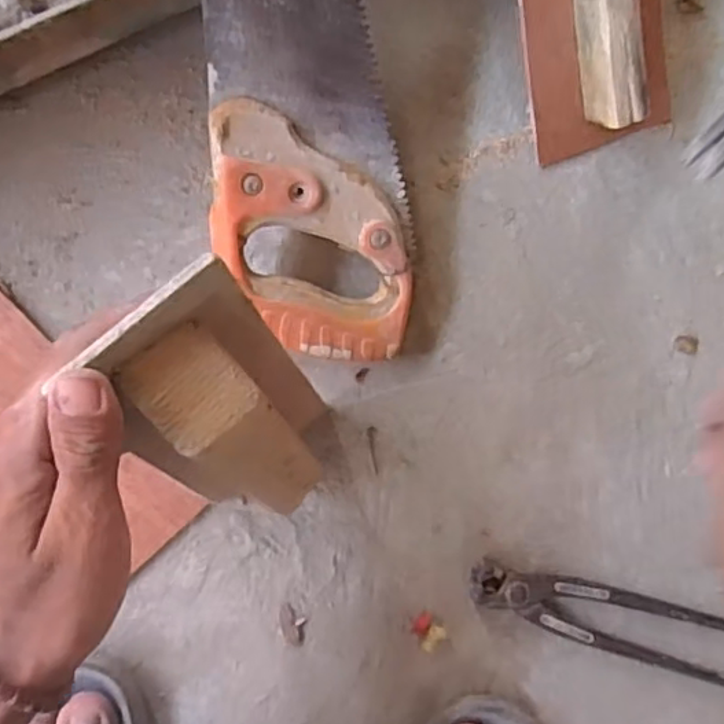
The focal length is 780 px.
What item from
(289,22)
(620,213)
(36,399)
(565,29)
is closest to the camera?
(36,399)

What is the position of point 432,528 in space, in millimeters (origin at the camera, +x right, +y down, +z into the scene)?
(44, 104, 487)

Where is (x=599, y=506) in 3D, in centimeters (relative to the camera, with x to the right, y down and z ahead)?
(15.4, 9.3, 50.2)

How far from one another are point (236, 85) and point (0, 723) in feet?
1.00

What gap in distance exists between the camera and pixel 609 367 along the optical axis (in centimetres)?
50.1

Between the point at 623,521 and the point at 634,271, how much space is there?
0.16 m

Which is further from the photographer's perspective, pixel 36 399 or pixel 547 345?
pixel 547 345

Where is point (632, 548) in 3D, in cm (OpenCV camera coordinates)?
(17.6, 12.1, 50.4)

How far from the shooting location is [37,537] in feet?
0.83

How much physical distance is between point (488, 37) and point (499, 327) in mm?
184

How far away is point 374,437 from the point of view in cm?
48.0

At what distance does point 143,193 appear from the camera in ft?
1.52

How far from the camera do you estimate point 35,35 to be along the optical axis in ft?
1.24

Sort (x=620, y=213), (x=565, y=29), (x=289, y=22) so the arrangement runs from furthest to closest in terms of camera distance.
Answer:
1. (x=620, y=213)
2. (x=565, y=29)
3. (x=289, y=22)

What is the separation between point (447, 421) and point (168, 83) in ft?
0.87

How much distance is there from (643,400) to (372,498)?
0.19m

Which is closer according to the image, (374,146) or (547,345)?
(374,146)

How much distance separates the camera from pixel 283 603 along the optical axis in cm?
47.4

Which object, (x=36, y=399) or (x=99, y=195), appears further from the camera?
(x=99, y=195)

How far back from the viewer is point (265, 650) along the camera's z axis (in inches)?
18.65

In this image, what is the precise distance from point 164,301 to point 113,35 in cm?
21.9

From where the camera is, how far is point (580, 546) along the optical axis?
0.50m

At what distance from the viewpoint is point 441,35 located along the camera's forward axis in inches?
19.04
